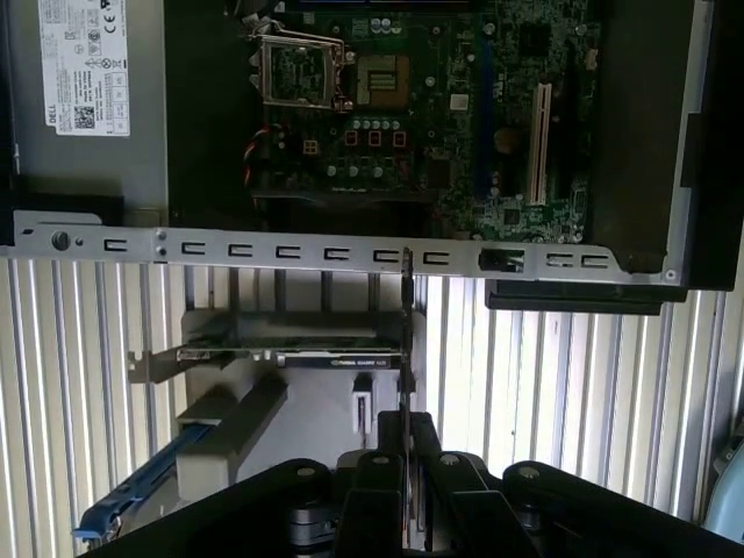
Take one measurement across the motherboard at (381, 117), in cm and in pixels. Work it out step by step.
Physical size ~ 24.5 cm
Edge pixels: (262, 116), (590, 121)
Size in the image = sqrt((590 - 262)**2 + (121 - 116)**2) = 328 px
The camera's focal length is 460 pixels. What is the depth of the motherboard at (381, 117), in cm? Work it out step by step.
Depth = focal length * physical size / size in the image = 460 * 24.5 / 328 = 34.4 cm
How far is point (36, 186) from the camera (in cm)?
22.6
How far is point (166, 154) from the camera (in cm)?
22.0
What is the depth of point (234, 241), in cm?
20.7
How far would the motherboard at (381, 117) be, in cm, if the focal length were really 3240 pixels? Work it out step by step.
Depth = focal length * physical size / size in the image = 3240 * 24.5 / 328 = 242.0 cm
